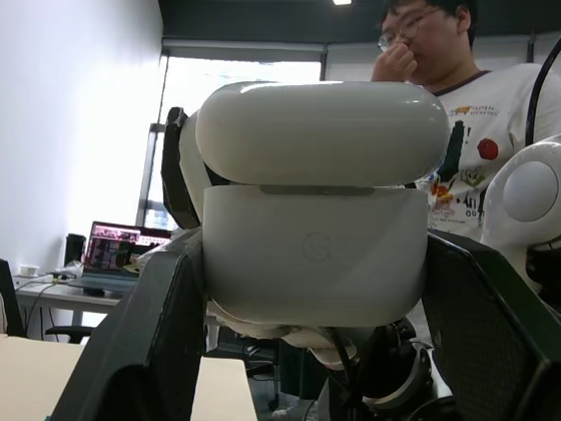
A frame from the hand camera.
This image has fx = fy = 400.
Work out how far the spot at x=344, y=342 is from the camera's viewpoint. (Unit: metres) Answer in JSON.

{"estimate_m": 0.302}

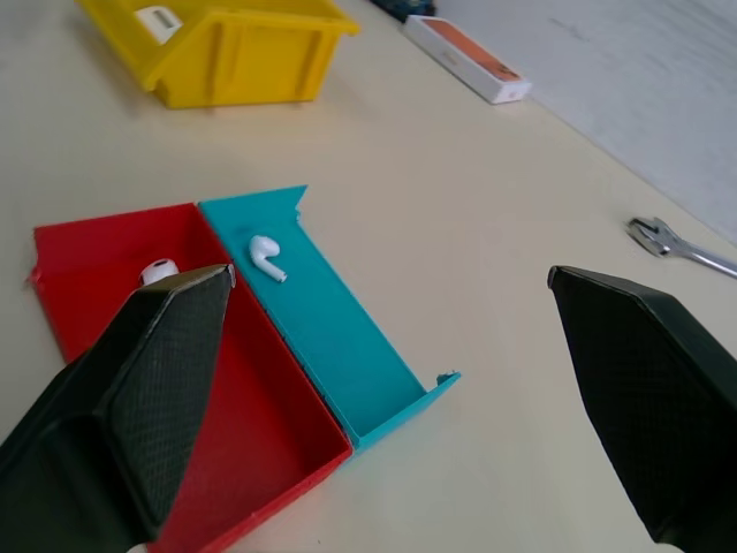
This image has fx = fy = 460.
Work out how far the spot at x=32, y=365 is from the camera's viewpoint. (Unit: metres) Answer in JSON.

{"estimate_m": 0.198}

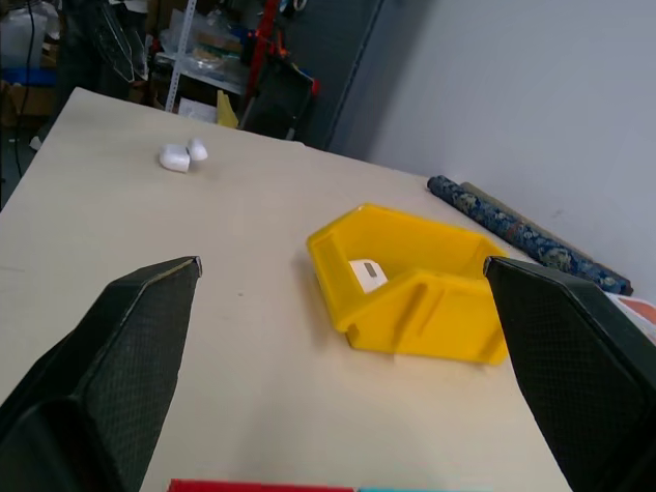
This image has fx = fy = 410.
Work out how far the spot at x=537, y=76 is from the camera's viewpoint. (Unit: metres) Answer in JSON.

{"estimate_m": 0.851}

